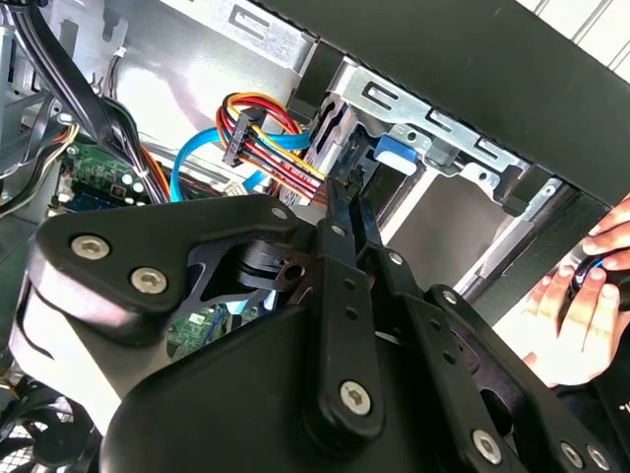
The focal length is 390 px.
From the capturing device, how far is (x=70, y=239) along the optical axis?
0.070m

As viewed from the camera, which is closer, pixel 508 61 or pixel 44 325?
pixel 44 325

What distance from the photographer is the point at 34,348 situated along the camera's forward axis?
0.075 meters

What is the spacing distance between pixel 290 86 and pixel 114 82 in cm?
12.8

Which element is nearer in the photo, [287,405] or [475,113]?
[287,405]

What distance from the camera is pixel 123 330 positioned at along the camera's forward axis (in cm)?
6.7

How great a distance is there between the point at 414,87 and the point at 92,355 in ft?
0.376

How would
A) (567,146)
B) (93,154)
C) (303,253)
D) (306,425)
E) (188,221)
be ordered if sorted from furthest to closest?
(93,154)
(567,146)
(303,253)
(188,221)
(306,425)

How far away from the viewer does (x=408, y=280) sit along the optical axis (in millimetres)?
118

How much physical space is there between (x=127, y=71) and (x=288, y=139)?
162 millimetres

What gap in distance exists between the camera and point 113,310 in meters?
0.065

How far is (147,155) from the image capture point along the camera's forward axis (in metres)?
0.243

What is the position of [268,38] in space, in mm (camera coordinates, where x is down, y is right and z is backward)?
(-60, -14, -119)

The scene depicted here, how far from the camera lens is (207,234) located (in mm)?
90

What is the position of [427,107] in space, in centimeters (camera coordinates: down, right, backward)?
(-4.3, 3.9, -13.1)

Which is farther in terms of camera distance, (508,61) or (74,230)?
(508,61)

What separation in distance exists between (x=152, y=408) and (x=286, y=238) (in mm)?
67

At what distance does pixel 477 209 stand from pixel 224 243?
16.1 centimetres

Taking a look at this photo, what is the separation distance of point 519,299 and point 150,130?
27.4cm

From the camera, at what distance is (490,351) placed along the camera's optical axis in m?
0.100

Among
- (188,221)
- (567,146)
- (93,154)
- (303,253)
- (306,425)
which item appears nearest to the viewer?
(306,425)

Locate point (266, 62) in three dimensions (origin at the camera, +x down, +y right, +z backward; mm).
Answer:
(-123, -34, -278)

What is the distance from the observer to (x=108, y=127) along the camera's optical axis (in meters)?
0.196
